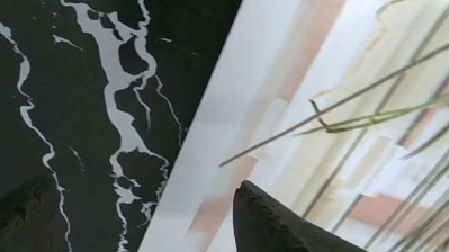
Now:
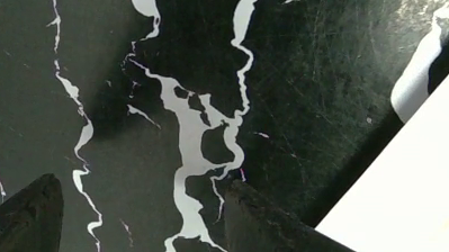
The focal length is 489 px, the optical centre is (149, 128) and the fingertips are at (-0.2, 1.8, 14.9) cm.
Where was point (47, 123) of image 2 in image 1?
out of view
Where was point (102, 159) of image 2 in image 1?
[42, 90]
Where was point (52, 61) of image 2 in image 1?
out of view
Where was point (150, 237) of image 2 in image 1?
[97, 158]
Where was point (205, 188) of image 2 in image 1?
[131, 100]
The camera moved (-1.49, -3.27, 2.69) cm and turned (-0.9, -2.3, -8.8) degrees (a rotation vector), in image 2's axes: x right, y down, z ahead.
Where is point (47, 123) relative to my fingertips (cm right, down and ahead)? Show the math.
Match in image 1: out of view, so can't triangulate
Estimated depth ≈ 15.6 cm
Right of the camera = (x - centre x) × depth / focal length = (47 - 149) × 15.6 / 489 = -3.3 cm
Down from the camera = (y - centre y) × depth / focal length = (123 - 128) × 15.6 / 489 = -0.2 cm
From the fingertips = (right, down, depth) - fingertips = (-3.3, -0.2, 15.6) - (-0.2, 1.8, 14.9) = (-3.1, -2.0, 0.7) cm
Between the fingers? no
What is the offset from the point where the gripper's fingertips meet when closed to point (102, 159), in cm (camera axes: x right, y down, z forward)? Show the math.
Match in image 1: (42, 90)
Lens distortion: small
With the camera's turn undone = (42, 90) rotated by (0.9, 2.3, 8.8) degrees = (70, 68)
Disparity in y = 68 - 159 = -91 px
Pixels from centre = 68 - 128 = -60 px
Depth = (focal length × move down - pixels from centre × move ahead) / disparity = (489 × (-3.27) - (-60) × 2.69) / (-91) = (-1599.03 - (-161.4)) / (-91) = -1437.63 / (-91) = 15.8 cm
Right of the camera = (x - centre x) × depth / focal length = (102 - 149) × 15.8 / 489 = -1.5 cm
Down from the camera = (y - centre y) × depth / focal length = (159 - 128) × 15.8 / 489 = 1.0 cm
From the fingertips = (right, down, depth) - fingertips = (-1.5, 1.0, 15.8) - (-0.2, 1.8, 14.9) = (-1.3, -0.8, 0.9) cm
Between the fingers? maybe
